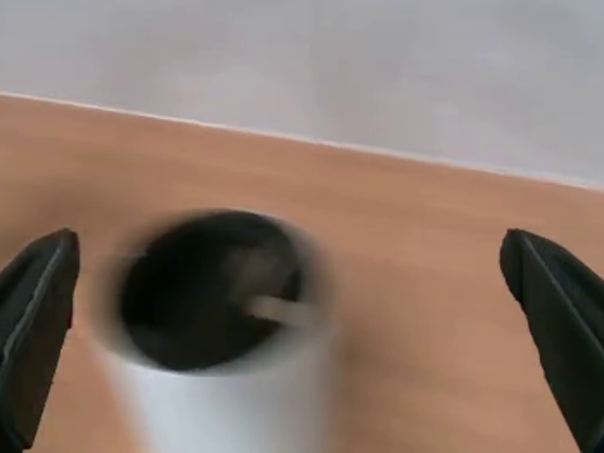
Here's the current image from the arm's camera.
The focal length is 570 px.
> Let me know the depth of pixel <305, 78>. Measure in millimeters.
753 millimeters
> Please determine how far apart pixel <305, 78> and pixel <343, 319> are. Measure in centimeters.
33.2 centimeters
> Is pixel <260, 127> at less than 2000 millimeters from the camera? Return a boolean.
True
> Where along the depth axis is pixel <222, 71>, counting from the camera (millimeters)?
788 millimeters
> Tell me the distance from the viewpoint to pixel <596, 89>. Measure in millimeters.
641 millimeters
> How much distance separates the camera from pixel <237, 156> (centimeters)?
81.9 centimeters
